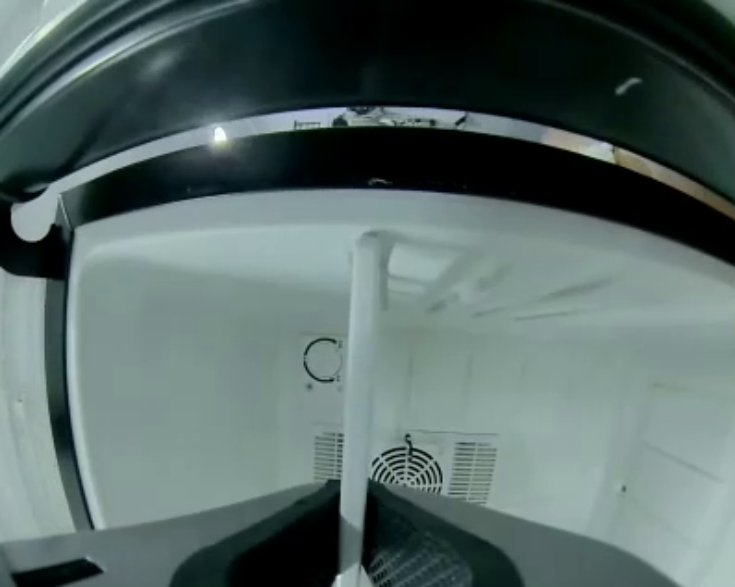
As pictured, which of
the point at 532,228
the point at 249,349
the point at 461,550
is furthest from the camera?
the point at 249,349

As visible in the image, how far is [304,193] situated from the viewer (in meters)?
0.083

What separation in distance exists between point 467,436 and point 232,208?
271mm

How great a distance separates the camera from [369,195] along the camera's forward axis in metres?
0.081

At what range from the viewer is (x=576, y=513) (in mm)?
218

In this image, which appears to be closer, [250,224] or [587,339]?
[250,224]

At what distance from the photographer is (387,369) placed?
0.259 metres

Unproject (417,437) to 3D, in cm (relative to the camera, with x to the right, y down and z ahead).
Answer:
(5.0, 13.9, 24.5)

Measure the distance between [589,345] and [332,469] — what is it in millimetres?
301

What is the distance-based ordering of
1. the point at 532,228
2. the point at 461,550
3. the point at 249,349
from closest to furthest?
the point at 461,550 < the point at 532,228 < the point at 249,349

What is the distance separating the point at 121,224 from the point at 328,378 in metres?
0.214

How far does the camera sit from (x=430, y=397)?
0.252 meters

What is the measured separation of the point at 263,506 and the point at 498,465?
26.3 cm

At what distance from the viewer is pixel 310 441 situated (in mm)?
253

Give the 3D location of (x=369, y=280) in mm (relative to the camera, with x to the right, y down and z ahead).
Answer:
(1, -4, 86)

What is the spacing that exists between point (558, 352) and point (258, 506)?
0.962 ft

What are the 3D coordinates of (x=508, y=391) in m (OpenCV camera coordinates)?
(0.141, 0.092, 0.249)

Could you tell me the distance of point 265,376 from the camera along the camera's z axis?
254 mm

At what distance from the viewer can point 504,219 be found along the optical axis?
77mm

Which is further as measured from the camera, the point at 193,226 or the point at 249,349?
the point at 249,349

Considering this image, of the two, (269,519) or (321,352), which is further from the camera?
(321,352)

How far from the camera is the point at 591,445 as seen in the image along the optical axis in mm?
231

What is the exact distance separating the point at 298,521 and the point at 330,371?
19.8cm
